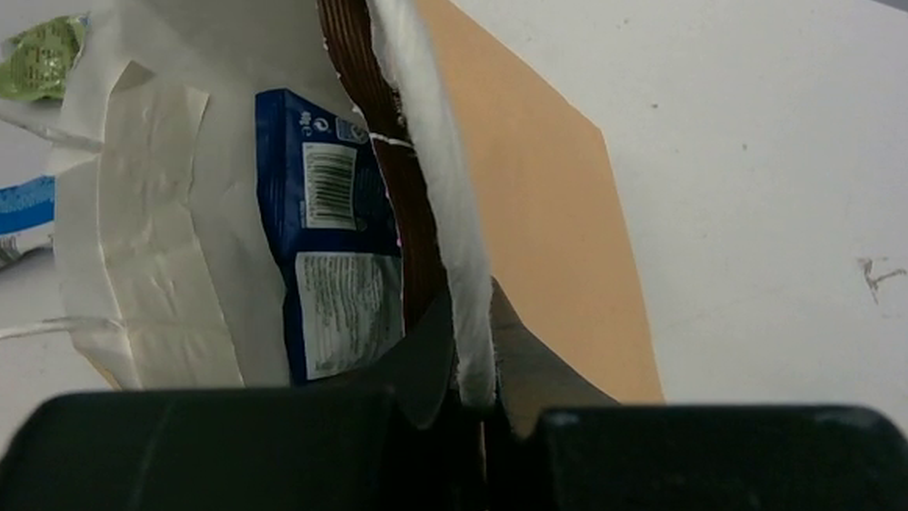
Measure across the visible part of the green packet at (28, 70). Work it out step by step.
True size ≈ 5.1 cm
Opposite edges: (28, 30), (28, 100)
Size in pixels = 100 − 30 = 70 px
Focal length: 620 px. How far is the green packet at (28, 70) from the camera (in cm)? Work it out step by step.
Distance from the camera = focal length × true size ÷ size in pixels = 620 × 5.1 ÷ 70 = 45.2 cm
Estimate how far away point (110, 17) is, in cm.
22.9
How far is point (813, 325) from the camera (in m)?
0.43
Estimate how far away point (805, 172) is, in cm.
47.1
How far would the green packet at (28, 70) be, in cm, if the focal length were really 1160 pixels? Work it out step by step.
Distance from the camera = focal length × true size ÷ size in pixels = 1160 × 5.1 ÷ 70 = 84.5 cm
